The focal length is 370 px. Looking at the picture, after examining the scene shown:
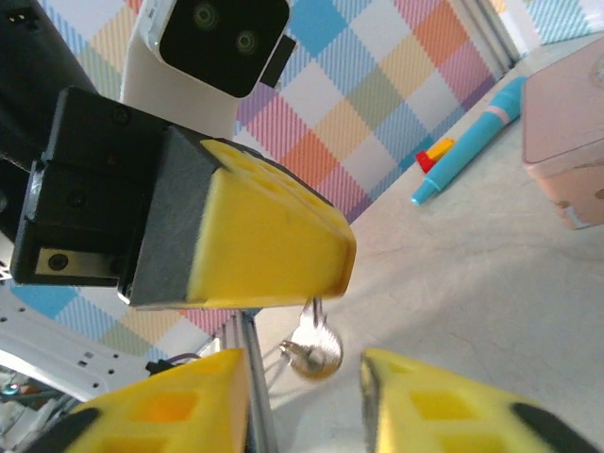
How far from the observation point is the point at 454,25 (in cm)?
69.7

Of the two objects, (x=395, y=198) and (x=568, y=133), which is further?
(x=395, y=198)

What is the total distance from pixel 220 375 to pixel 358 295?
1.479ft

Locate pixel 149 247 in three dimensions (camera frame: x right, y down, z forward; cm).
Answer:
(-4.5, 0.6, 11.4)

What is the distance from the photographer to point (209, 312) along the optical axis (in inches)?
29.58

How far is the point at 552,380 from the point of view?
0.27m

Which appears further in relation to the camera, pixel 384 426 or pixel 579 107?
pixel 579 107

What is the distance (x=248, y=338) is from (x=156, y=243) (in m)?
0.58

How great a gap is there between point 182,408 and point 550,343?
31.6 centimetres

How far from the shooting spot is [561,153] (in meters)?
0.30

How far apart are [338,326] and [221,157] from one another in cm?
42.2

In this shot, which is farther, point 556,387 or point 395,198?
point 395,198

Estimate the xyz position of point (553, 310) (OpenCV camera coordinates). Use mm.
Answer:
(212, 68, 305)

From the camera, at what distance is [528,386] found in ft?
0.91

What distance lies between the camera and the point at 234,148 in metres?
0.13

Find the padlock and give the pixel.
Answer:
(313, 348)

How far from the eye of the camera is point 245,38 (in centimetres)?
13.8

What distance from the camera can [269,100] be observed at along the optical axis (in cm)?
66.1
